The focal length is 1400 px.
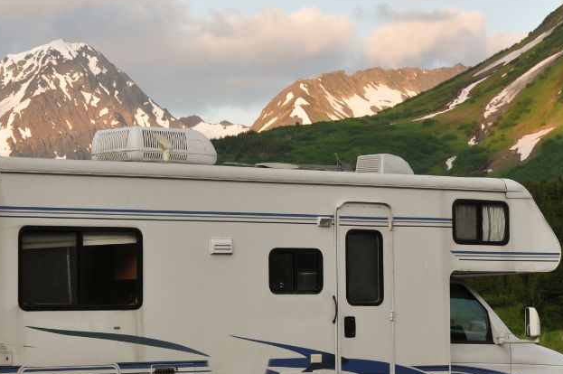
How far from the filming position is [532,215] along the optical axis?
1513 cm

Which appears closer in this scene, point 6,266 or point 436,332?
point 6,266

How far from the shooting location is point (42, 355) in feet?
38.5

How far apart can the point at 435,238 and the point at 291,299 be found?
6.05 ft

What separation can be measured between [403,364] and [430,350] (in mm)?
402

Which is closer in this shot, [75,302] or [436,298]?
[75,302]

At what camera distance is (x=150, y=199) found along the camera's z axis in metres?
12.7

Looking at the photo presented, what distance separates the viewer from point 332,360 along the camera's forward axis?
13.5 meters

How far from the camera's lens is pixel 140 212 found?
12.6 metres

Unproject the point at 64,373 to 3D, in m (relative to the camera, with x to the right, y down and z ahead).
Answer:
(-1.83, 1.58, 11.82)

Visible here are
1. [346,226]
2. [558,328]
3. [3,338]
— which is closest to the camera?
[3,338]

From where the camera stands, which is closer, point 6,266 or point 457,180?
point 6,266

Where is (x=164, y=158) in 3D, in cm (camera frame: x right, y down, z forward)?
(-111, -27, 1324)

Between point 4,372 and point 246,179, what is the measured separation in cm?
310

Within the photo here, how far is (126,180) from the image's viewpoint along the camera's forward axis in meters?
12.6

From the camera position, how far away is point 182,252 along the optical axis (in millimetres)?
12836

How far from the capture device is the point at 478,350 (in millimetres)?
14910

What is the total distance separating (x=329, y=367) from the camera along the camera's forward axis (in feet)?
44.4

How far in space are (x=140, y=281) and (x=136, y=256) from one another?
0.23m

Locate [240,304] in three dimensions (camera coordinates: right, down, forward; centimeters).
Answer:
(-38, 110, 1314)

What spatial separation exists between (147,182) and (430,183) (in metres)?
3.19

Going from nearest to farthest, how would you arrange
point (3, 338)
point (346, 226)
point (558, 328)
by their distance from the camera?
point (3, 338) → point (346, 226) → point (558, 328)

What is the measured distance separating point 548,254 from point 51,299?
5.81 metres
